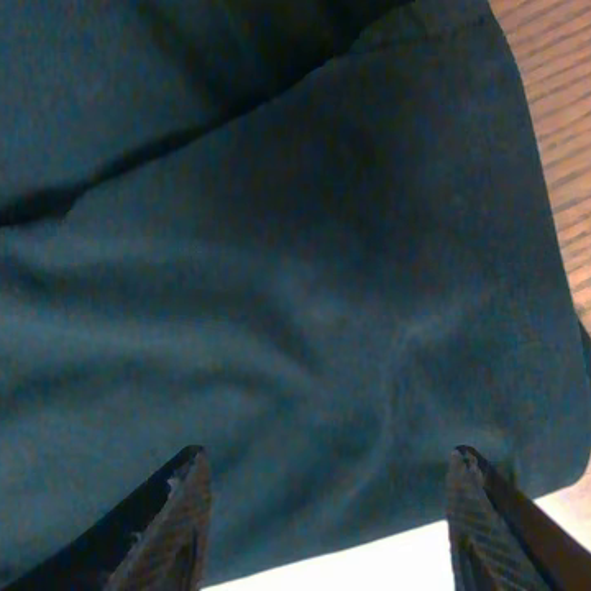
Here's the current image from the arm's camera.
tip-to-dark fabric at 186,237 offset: 4.1 cm to the left, then 2.2 cm up, then 7.3 cm forward.
